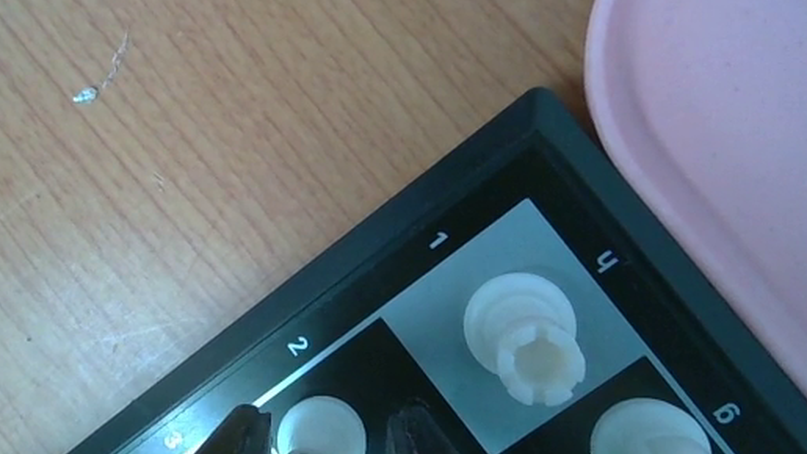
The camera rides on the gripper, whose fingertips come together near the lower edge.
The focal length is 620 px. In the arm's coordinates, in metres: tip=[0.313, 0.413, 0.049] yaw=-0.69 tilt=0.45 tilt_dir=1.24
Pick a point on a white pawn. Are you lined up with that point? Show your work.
White pawn: pixel (320, 435)
Going straight down, the gripper lands at: (343, 421)
Gap right in the image ≈ -0.004 m
Gap up in the image ≈ -0.003 m
Image right, in the arm's axes = (cos(yaw), sin(yaw)) = (cos(-0.69), sin(-0.69)) = (0.771, -0.637)
Image up, in the arm's axes = (-sin(yaw), cos(yaw)) = (0.637, 0.771)
Move = gap right × image right + gap up × image up = -0.004 × (0.771, -0.637) + (-0.003) × (0.637, 0.771) = (-0.005, 0.000) m
New position = tip + move = (0.313, 0.413) + (-0.005, 0.000) = (0.308, 0.413) m
Distance to move = √((-0.005)² + 0.000²) = 0.005 m
Lined up (within 0.02 m)? 0.005 < 0.02, so yes
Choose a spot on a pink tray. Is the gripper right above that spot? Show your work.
Pink tray: pixel (707, 38)
Going straight down, the gripper lands at: (343, 421)
Gap right in the image ≈ 0.063 m
Gap up in the image ≈ 0.068 m
Image right, in the arm's axes = (cos(yaw), sin(yaw)) = (cos(-0.69), sin(-0.69)) = (0.771, -0.637)
Image up, in the arm's axes = (-sin(yaw), cos(yaw)) = (0.637, 0.771)
Move = gap right × image right + gap up × image up = 0.063 × (0.771, -0.637) + 0.068 × (0.637, 0.771) = (0.092, 0.012) m
New position = tip + move = (0.313, 0.413) + (0.092, 0.012) = (0.405, 0.425) m
Distance to move = √(0.092² + 0.012²) = 0.093 m
Lined up (within 0.02 m)? 0.093 ≥ 0.02, so no
